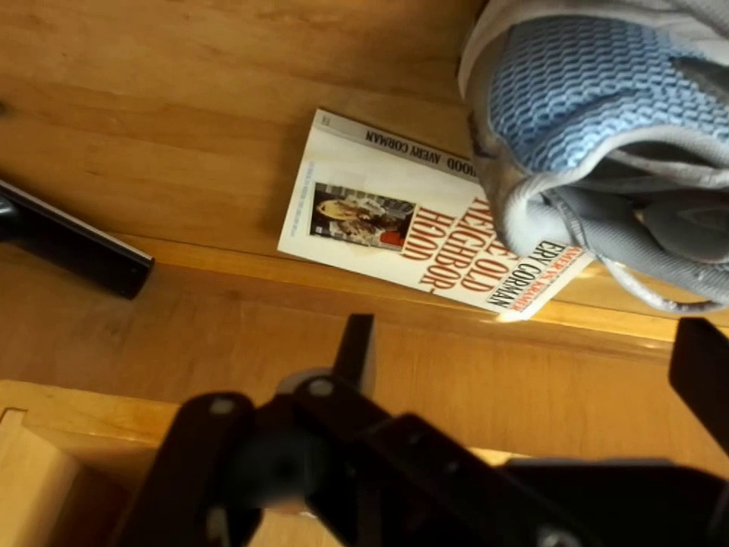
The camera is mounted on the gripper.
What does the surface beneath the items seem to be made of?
It seems to be made of wood.
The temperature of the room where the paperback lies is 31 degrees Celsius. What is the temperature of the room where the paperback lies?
31 degrees Celsius
If I'm looking through this camera, how far away is the spot at pixel <306, 146>?
About 11.3 inches.
How much farther than the book near <375, 219> is the spot at pixel <617, 333> from the camera?
About 2.5 inches.
How far into the scene is the spot at pixel <247, 144>, counting from the camera?
About 12.3 inches.
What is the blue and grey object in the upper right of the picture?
a shoe
What's the distance between the spot at pixel <146, 339> and the book near <375, 219>?
About 7.9 inches.
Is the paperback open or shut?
shut
